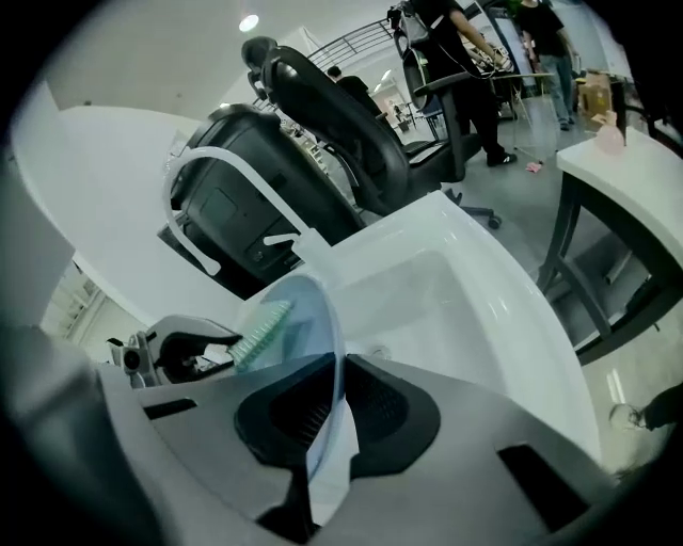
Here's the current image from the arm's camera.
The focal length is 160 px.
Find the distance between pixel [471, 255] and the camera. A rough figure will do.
20 centimeters
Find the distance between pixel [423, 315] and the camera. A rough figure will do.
31 centimeters
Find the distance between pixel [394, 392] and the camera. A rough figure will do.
6 centimeters
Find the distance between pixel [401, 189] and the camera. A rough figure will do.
48 centimeters
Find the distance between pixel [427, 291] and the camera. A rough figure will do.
29 centimeters
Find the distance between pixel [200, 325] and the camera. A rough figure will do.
12 centimeters
